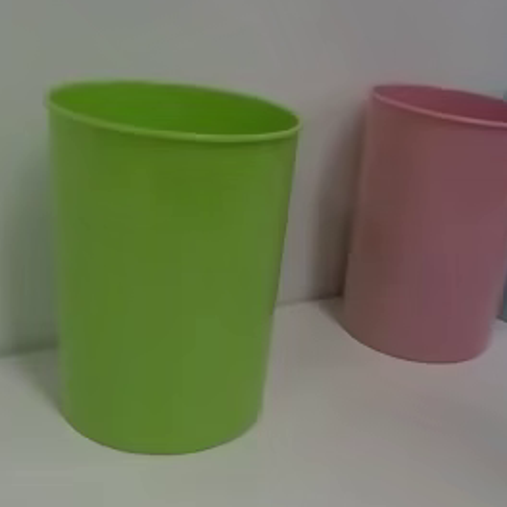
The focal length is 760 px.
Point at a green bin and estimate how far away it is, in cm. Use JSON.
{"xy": [173, 267], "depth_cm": 44.4}
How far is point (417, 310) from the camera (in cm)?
65.0
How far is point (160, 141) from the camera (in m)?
0.406
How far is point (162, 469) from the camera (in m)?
0.491
